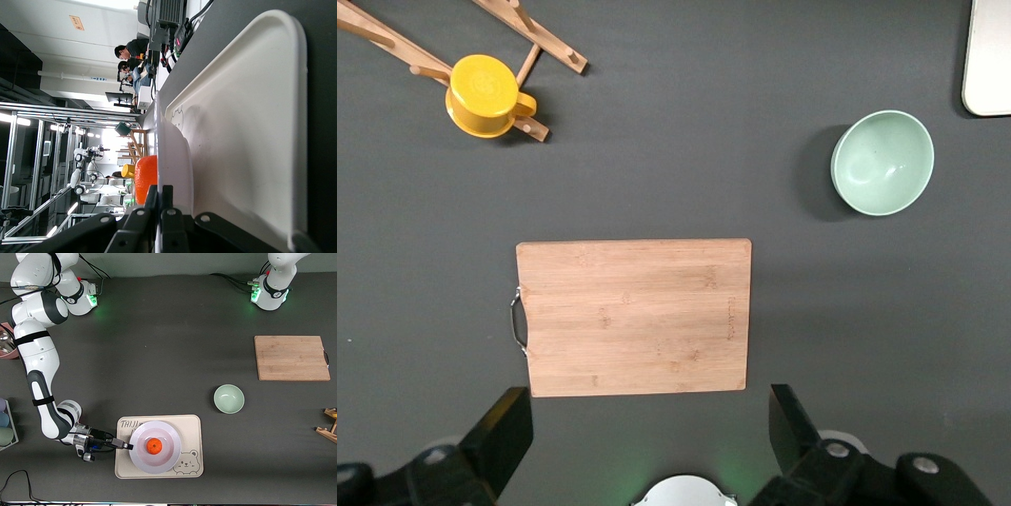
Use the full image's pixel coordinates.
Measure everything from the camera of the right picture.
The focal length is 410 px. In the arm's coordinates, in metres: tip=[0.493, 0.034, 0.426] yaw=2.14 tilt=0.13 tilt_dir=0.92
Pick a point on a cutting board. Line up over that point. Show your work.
Cutting board: pixel (631, 315)
Where the gripper would land: (656, 237)
Gap right in the image ≈ -0.039 m
Gap up in the image ≈ -0.113 m
Image right, in the arm's axes = (cos(yaw), sin(yaw)) = (cos(2.14), sin(2.14)) = (-0.539, 0.842)
Image up, in the arm's axes = (-sin(yaw), cos(yaw)) = (-0.842, -0.539)
Move = gap right * image right + gap up * image up = -0.039 * (-0.539, 0.842) + (-0.113) * (-0.842, -0.539) = (0.116, 0.028) m
Target = tip + move = (0.493, 0.034) + (0.116, 0.028) = (0.609, 0.062) m
Length of the move = sqrt(0.116^2 + 0.028^2) = 0.119 m
Lined up already (within 0.02 m)? 0.119 >= 0.02, so no
